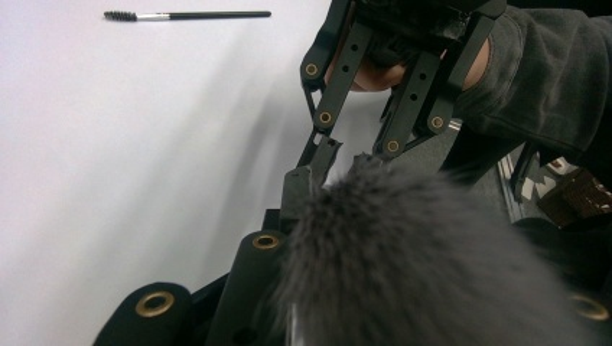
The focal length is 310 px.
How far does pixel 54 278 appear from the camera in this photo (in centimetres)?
17.0

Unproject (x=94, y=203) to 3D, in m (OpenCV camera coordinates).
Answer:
(-0.135, 0.020, 0.198)

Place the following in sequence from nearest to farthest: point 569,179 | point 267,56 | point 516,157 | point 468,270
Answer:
point 468,270 → point 267,56 → point 569,179 → point 516,157

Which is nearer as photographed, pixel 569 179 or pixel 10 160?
pixel 10 160

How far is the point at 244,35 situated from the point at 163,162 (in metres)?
0.179

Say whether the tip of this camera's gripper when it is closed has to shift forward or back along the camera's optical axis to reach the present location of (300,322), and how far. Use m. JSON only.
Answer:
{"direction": "back", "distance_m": 0.053}

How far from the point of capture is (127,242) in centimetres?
19.1

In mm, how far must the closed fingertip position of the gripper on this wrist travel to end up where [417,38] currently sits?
81

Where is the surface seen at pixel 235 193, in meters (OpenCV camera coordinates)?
(-0.051, 0.015, 0.229)

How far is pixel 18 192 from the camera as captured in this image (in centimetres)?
19.0

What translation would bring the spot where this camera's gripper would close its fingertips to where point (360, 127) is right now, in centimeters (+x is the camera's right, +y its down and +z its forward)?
(4.2, -5.1, 18.9)

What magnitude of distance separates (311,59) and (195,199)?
0.127m

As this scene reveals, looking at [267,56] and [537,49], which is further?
[267,56]

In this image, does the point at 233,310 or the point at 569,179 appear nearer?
the point at 233,310

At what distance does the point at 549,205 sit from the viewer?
992 millimetres

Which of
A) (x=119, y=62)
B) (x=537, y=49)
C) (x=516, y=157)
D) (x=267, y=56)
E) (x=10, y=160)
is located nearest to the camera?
(x=10, y=160)

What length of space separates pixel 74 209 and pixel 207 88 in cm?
14.1

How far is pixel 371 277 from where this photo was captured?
2.47 inches

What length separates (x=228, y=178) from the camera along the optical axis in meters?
0.234

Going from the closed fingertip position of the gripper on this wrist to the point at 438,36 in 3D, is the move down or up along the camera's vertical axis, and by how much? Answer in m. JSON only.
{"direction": "up", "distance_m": 0.064}

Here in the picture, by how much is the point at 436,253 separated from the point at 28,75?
0.308 m

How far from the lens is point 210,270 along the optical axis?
0.638 ft

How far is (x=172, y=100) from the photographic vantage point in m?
0.260

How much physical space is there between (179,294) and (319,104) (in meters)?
0.102

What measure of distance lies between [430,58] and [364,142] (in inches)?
6.19

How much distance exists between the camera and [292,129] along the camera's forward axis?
0.279 metres

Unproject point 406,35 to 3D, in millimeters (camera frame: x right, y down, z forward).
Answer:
(44, -61, 137)
